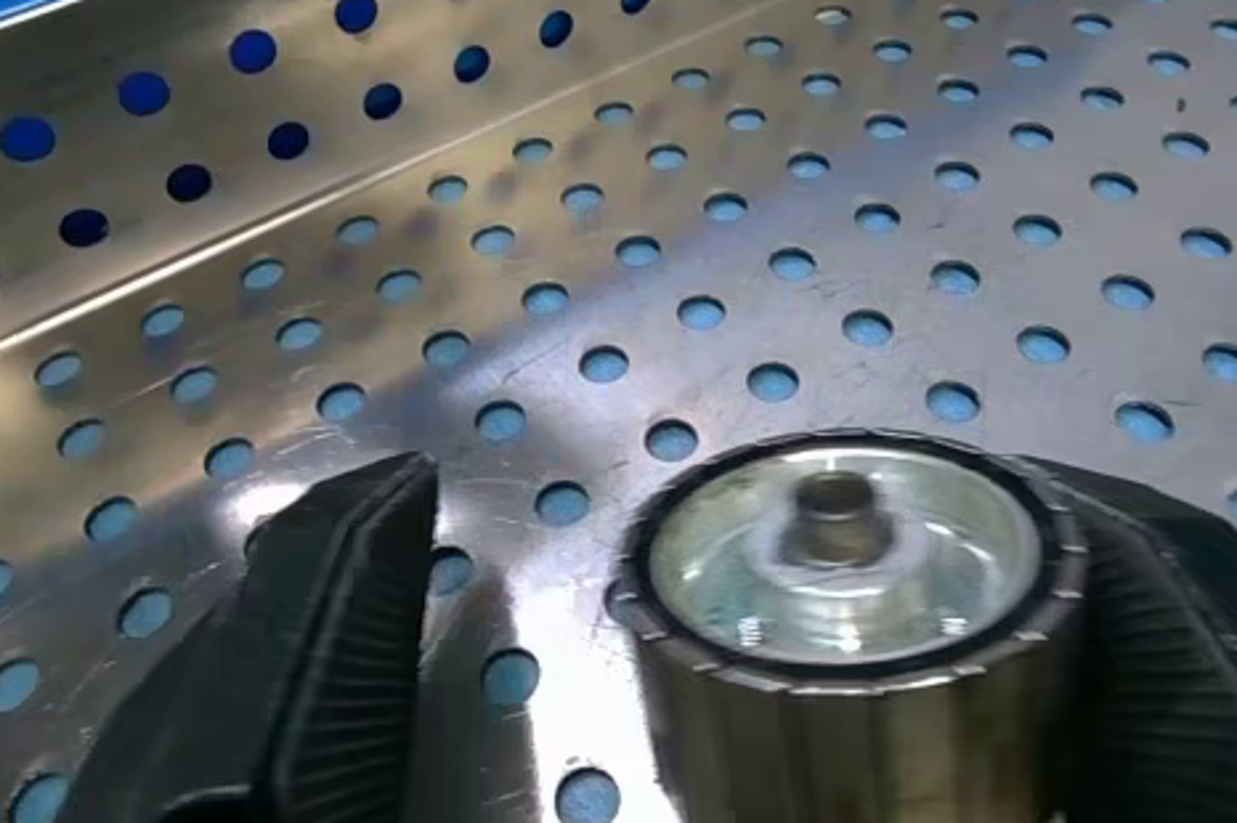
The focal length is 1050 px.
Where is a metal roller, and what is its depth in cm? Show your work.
Pixel: (861, 665)
Endpoints: (635, 647), (1056, 718)
Span in the image = √((1056 - 635)² + (718 - 647)²) = 427 px
Real span ≈ 3.2 cm
Depth = focal length · real span / span in the image = 1050 · 3.2 / 427 = 7.9 cm
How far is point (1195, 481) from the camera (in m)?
0.113
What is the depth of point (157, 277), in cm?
14.8
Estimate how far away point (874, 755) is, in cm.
7.3
